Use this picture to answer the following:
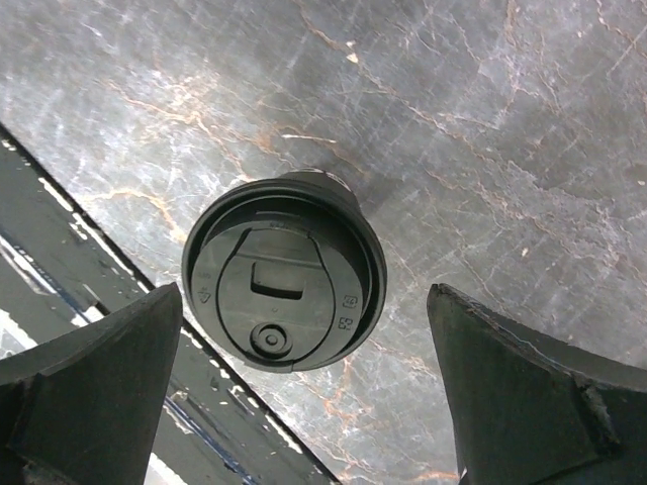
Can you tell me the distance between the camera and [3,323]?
13.54 inches

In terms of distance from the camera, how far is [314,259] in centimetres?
16.8

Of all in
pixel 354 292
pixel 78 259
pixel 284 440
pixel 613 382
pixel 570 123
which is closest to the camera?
pixel 613 382

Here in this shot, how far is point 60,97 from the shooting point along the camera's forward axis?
0.28m

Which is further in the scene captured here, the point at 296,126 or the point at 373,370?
the point at 373,370

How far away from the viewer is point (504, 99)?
25.5cm

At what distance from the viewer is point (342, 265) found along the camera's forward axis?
0.17 m

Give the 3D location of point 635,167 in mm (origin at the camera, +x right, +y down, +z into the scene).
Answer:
(182, -44, 261)

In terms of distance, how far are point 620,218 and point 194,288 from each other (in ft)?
0.84

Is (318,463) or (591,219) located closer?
(591,219)

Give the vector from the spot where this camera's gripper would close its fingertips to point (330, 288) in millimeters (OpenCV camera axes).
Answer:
(9, 1, 23)

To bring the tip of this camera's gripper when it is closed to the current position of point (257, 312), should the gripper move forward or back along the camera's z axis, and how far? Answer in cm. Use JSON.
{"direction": "forward", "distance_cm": 3.0}

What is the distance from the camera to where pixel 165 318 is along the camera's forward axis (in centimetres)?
12.9

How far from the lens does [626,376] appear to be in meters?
0.07

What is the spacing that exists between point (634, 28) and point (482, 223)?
0.13 m

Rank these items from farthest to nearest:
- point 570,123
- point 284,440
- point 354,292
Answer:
1. point 284,440
2. point 570,123
3. point 354,292

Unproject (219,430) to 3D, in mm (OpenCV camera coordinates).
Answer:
(-87, 159, 363)

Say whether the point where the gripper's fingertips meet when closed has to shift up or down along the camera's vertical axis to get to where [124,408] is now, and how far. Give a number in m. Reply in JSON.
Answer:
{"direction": "down", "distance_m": 0.022}

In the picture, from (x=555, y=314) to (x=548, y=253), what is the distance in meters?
0.05

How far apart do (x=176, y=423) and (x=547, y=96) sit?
1.184 ft

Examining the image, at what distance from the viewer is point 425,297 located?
303mm

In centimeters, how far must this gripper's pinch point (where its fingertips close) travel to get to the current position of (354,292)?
2.9

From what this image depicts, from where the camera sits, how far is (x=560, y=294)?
0.959 ft

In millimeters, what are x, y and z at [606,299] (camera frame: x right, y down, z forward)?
(185, 37, 291)

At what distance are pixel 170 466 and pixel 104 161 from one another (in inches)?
10.58

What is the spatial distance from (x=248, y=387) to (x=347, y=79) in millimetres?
243

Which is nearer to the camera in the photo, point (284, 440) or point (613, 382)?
point (613, 382)
